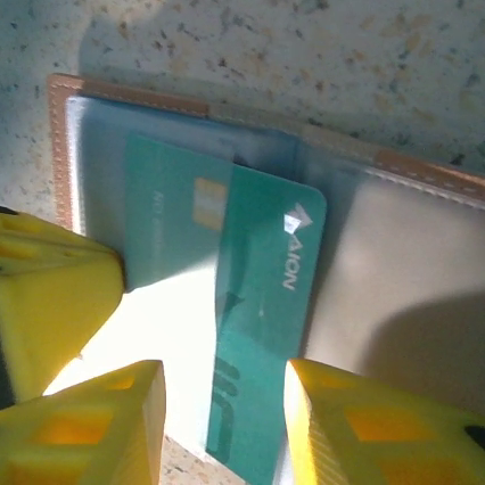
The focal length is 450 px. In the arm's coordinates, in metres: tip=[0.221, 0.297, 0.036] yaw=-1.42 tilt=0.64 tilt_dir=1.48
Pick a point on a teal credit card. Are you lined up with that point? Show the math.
Teal credit card: at (268, 315)
Where the gripper would land if lowered vertically: (267, 342)
Gap right in the image ≈ 0.000 m
Gap up in the image ≈ 0.006 m
Image right, in the arm's axes = (cos(yaw), sin(yaw)) = (cos(-1.42), sin(-1.42)) = (0.150, -0.989)
Image up, in the arm's axes = (-sin(yaw), cos(yaw)) = (0.989, 0.150)
Move = gap right × image right + gap up × image up = 0.000 × (0.150, -0.989) + 0.006 × (0.989, 0.150) = (0.006, 0.001) m
Goal = tip + move = (0.221, 0.297) + (0.006, 0.001) = (0.227, 0.298) m
Distance to move = √(0.006² + 0.001²) = 0.006 m
Lined up (within 0.02 m)? 0.006 < 0.02, so yes
